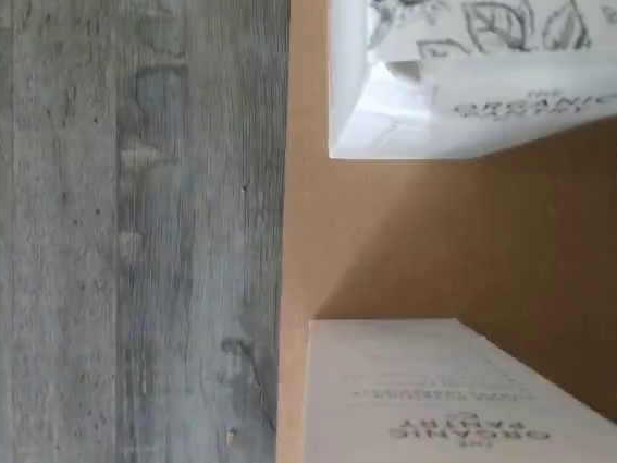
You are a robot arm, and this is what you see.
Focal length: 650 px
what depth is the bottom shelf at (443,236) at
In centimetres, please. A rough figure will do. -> 29 cm
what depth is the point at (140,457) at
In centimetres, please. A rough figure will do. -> 36 cm
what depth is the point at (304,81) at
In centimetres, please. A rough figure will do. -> 29 cm
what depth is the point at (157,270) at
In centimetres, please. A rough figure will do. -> 36 cm
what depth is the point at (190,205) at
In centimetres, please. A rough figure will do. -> 36 cm
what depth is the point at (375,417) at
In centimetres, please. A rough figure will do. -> 14 cm
